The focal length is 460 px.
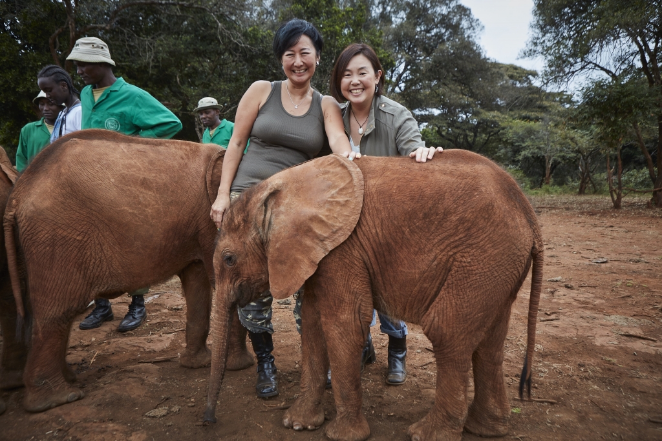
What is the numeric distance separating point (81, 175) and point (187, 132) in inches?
616

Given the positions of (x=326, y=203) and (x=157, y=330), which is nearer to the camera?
(x=326, y=203)

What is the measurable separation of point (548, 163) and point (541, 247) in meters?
29.5

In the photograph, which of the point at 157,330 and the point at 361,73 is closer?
the point at 361,73

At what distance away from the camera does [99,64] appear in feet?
14.8

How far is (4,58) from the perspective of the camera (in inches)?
459

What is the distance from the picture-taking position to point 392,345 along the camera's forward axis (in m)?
4.32

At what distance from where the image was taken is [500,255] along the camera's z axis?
2.93m

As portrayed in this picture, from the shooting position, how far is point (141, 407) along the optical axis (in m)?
3.79

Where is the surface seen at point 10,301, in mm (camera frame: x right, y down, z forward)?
(-2899, 736, 4199)

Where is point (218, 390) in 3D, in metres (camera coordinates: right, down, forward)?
(-0.81, 1.22, 3.33)

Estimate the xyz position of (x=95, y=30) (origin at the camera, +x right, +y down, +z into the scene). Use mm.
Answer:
(-6898, -5582, 13609)

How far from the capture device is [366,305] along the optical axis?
124 inches

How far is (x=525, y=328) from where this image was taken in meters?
5.42

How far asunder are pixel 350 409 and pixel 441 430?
63 cm

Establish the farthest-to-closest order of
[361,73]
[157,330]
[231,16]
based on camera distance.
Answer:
1. [231,16]
2. [157,330]
3. [361,73]

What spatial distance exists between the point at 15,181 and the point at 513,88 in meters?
35.4

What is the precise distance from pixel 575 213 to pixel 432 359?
544 inches

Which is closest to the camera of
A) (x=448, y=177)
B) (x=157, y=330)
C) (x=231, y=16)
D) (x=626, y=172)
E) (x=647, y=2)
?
(x=448, y=177)

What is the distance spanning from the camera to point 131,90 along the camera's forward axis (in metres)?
4.54

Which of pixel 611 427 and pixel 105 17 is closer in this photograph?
pixel 611 427

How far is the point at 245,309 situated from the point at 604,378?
3200mm

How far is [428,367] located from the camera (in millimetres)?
4574
